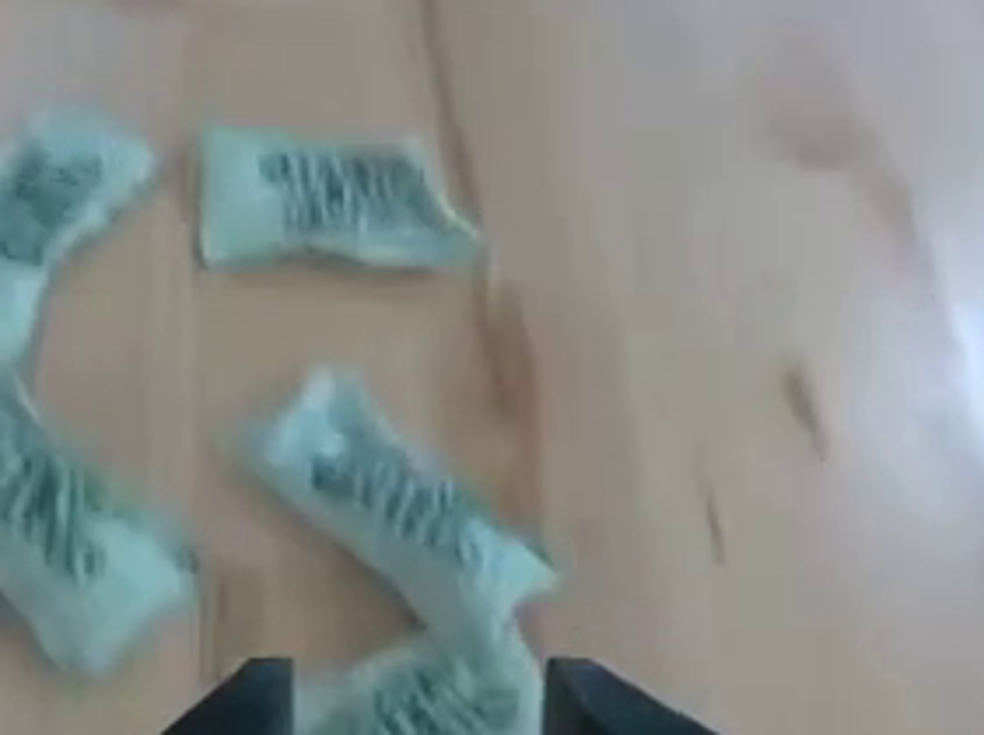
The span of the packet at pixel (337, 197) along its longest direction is 5.0 centimeters.
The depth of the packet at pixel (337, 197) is 22.4 centimeters.
